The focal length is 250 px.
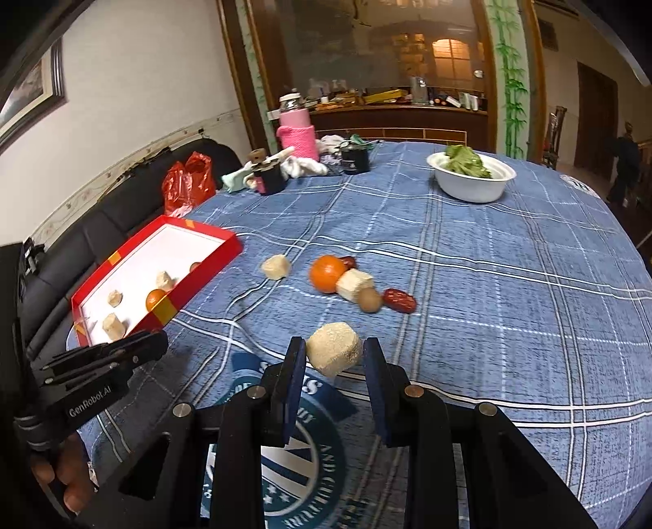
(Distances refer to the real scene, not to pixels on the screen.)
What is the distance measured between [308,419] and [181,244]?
355 millimetres

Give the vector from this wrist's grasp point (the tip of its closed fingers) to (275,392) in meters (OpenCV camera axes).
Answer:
(-0.021, 0.002, -0.050)

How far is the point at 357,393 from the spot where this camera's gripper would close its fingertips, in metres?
0.06

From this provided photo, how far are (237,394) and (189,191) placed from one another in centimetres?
103.0

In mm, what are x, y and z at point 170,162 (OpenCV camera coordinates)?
(-903, -656, 1072)

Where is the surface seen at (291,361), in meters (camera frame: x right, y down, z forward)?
(-0.017, 0.033, 0.098)

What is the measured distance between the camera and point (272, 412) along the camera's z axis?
7.2 centimetres

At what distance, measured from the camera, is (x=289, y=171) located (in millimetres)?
478

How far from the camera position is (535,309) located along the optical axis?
0.18 m

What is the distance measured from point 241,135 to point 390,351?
2002mm

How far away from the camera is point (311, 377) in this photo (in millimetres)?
177

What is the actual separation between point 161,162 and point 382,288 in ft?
4.78

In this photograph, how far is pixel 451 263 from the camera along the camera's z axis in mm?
244

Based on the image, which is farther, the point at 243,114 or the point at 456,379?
the point at 243,114

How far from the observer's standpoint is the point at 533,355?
15.0 centimetres

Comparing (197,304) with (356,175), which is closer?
(197,304)

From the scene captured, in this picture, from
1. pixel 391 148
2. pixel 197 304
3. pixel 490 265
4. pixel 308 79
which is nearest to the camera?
pixel 490 265

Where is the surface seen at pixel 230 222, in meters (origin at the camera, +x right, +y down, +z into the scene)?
(-0.173, -0.098, 0.393)

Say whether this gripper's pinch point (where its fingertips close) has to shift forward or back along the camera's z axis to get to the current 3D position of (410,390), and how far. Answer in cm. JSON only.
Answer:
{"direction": "back", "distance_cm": 5.0}

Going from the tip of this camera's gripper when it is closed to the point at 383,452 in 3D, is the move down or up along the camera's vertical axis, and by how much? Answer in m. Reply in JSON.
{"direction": "down", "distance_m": 0.072}

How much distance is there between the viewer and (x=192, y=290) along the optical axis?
0.27 m

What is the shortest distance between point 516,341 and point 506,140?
1.29 metres

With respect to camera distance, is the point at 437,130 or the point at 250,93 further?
the point at 250,93

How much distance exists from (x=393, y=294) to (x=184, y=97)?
1.84 meters

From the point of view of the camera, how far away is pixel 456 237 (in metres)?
0.27

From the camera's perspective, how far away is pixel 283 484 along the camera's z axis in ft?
0.39

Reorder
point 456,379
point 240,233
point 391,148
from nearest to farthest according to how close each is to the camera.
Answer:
point 456,379
point 240,233
point 391,148
